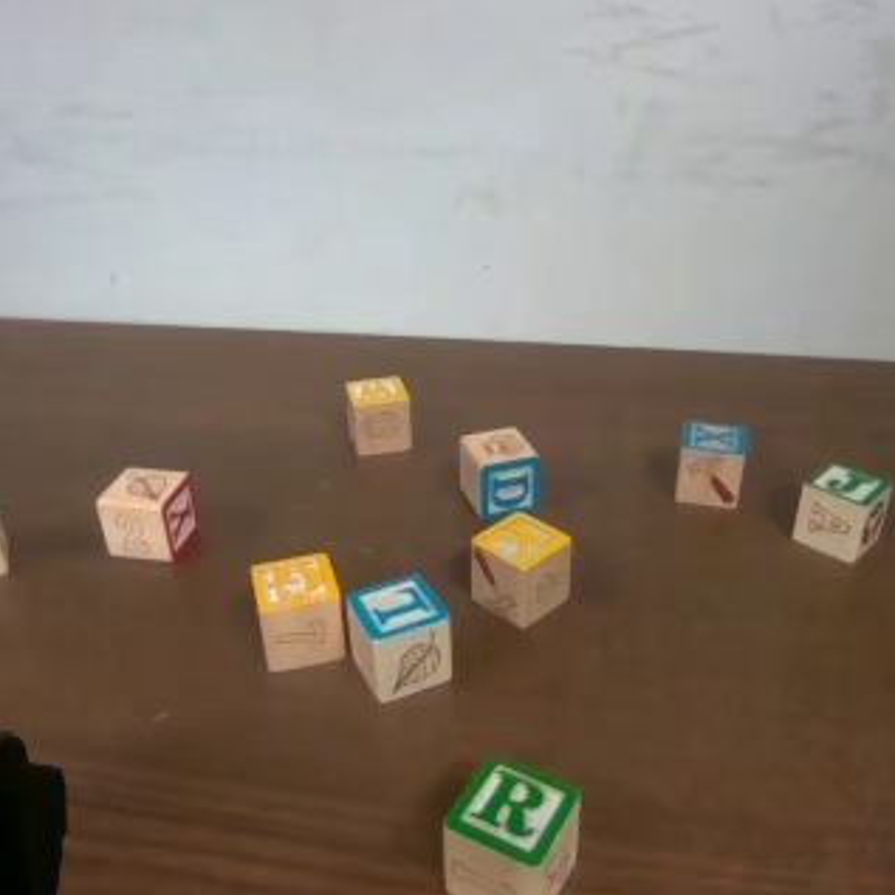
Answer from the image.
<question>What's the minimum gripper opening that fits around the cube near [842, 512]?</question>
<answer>Looks like 37mm.</answer>
